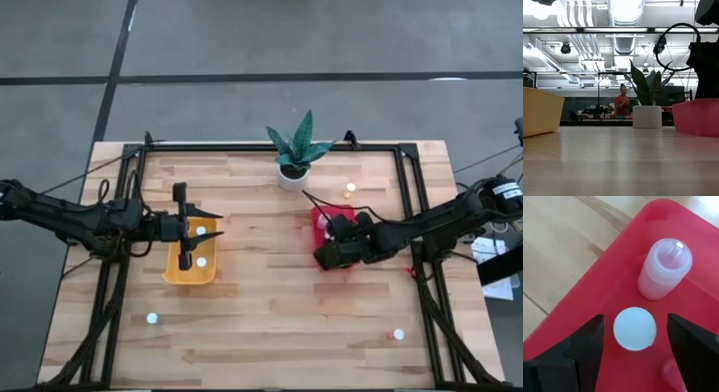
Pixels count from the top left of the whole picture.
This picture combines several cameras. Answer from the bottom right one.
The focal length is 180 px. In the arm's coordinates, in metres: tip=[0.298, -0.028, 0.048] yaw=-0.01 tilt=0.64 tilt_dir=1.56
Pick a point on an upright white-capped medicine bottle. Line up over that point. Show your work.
Upright white-capped medicine bottle: pixel (634, 331)
Going straight down, the gripper lands at: (640, 323)
Gap right in the picture ~ -0.004 m
Gap up in the picture ~ -0.006 m
Picture right, in the arm's axes = (cos(yaw), sin(yaw)) = (cos(-0.01), sin(-0.01)) = (1.000, -0.010)
Picture up, in the arm's axes = (-sin(yaw), cos(yaw)) = (0.010, 1.000)
Move = gap right * picture right + gap up * picture up = -0.004 * (1.000, -0.010) + (-0.006) * (0.010, 1.000) = (-0.004, -0.006) m
Goal = tip + move = (0.298, -0.028) + (-0.004, -0.006) = (0.294, -0.034) m
Distance to move = sqrt((-0.004)**2 + (-0.006)**2) = 0.007 m
Lined up before the move (within 0.02 m)? 0.007 < 0.02, so yes
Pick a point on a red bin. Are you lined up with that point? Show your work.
Red bin: pixel (705, 305)
Going straight down, the gripper lands at: (640, 323)
Gap right in the picture ~ 0.070 m
Gap up in the picture ~ 0.025 m
Picture right, in the arm's axes = (cos(yaw), sin(yaw)) = (cos(-0.01), sin(-0.01)) = (1.000, -0.010)
Picture up, in the arm's axes = (-sin(yaw), cos(yaw)) = (0.010, 1.000)
Move = gap right * picture right + gap up * picture up = 0.070 * (1.000, -0.010) + 0.025 * (0.010, 1.000) = (0.070, 0.024) m
Goal = tip + move = (0.298, -0.028) + (0.070, 0.024) = (0.368, -0.004) m
Distance to move = sqrt(0.070**2 + 0.024**2) = 0.074 m
Lined up (within 0.02 m)? 0.074 >= 0.02, so no
